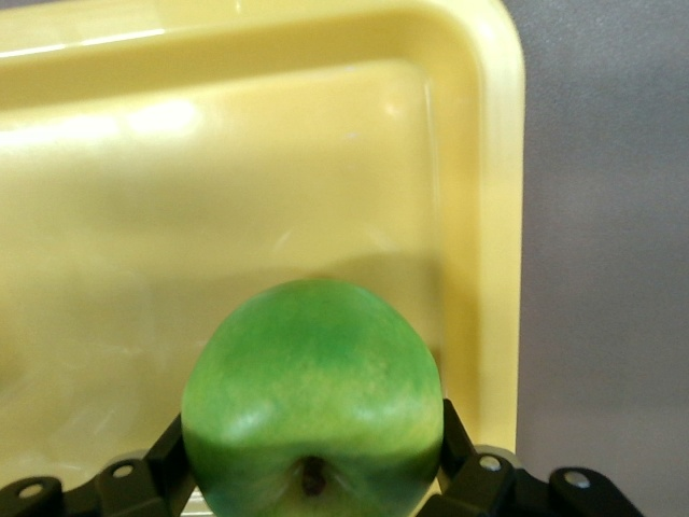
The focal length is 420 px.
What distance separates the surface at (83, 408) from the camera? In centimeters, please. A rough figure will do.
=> 20 cm.
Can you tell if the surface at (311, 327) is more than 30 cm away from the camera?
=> No.
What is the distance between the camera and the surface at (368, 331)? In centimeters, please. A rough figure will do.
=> 12 cm.
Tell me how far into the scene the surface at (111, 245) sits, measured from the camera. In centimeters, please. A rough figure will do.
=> 17 cm.
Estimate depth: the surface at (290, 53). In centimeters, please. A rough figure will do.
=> 13 cm.
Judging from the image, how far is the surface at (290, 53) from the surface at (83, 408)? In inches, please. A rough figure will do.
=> 8 in.
